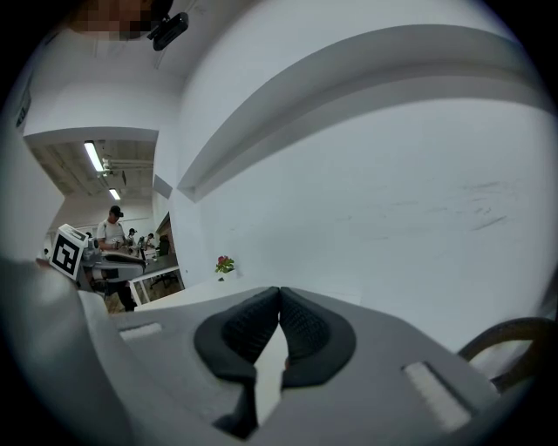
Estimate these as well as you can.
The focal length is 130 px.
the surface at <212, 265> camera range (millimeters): 1010
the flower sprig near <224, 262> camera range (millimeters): 673
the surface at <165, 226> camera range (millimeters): 2782
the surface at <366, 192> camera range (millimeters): 341
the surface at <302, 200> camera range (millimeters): 467
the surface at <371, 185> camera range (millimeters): 329
